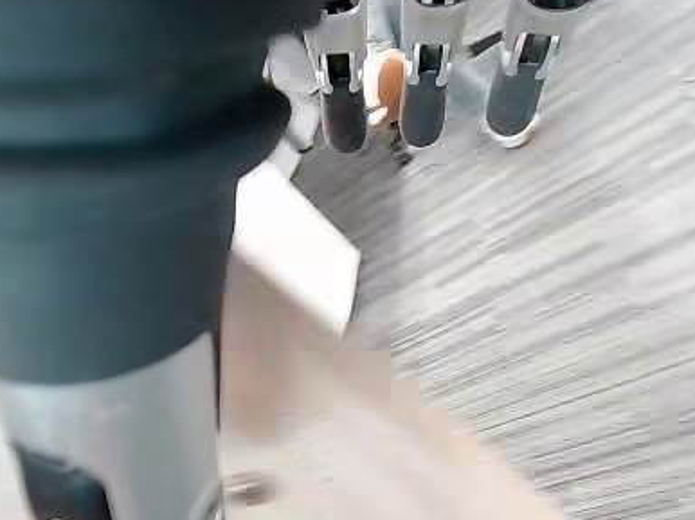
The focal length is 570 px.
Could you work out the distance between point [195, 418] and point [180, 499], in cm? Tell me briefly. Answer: Roughly 1.5 centimetres in a straight line.
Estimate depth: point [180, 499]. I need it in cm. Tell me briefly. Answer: Close to 8.5 centimetres.
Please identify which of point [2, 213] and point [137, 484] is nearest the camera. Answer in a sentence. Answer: Point [2, 213] is nearer the lens.
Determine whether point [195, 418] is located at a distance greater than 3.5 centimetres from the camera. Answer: Yes.
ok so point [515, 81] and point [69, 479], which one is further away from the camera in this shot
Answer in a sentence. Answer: I think point [515, 81].
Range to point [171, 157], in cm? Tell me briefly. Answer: Somewhere near 5.7 centimetres.
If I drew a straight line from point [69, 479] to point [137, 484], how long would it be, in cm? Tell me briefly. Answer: approx 0.9 centimetres
